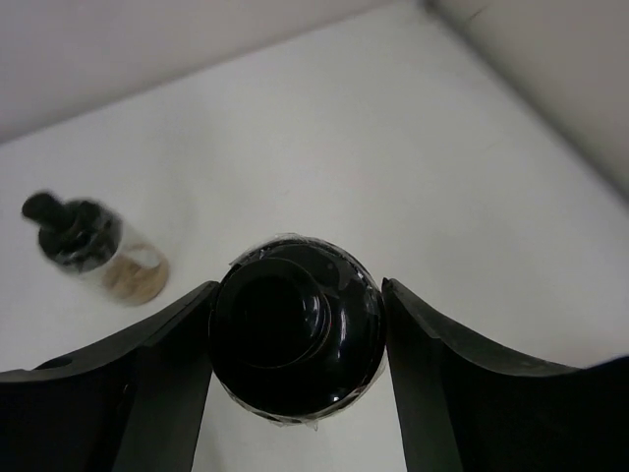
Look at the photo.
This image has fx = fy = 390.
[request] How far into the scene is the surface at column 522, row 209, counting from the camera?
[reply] about 0.390 metres
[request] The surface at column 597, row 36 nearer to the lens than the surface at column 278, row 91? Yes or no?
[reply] yes
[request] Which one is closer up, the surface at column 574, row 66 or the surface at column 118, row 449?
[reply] the surface at column 118, row 449
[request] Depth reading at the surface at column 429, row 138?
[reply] about 0.443 metres
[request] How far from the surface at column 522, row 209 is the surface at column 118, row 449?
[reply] about 0.407 metres
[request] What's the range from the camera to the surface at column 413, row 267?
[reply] about 0.370 metres
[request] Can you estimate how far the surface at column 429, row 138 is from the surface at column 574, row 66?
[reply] about 0.155 metres
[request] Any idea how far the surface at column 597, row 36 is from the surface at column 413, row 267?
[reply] about 0.275 metres
